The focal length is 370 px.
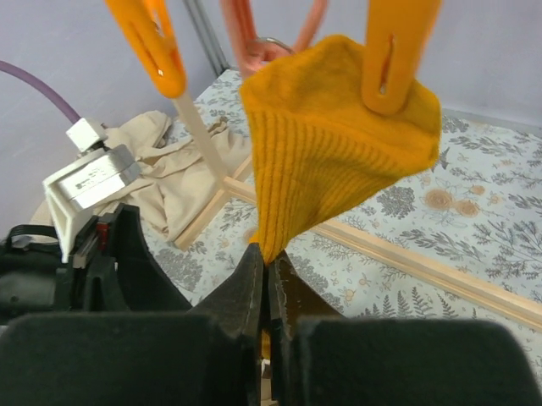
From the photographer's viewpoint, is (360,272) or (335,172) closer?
(335,172)

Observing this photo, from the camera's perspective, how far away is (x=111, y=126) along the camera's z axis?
0.795 metres

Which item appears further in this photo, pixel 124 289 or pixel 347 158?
pixel 124 289

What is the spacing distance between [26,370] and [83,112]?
81.4cm

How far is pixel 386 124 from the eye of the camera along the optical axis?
13.6cm

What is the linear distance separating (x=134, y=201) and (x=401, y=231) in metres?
0.452

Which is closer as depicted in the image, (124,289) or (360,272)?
(124,289)

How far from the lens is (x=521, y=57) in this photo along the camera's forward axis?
1.769 feet

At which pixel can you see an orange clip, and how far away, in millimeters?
(391,59), 118 millimeters

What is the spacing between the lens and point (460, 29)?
0.558 meters

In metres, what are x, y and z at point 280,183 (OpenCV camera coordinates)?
(0.003, -0.007, 0.130)

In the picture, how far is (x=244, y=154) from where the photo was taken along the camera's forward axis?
68.5 centimetres

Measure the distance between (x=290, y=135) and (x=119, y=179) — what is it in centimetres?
13.5

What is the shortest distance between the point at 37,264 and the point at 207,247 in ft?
1.249

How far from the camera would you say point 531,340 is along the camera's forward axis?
0.412 metres

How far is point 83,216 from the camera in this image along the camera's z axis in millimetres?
230

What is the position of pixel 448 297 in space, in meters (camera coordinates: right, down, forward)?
(0.226, 0.120, 0.464)

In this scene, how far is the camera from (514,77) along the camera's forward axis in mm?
565
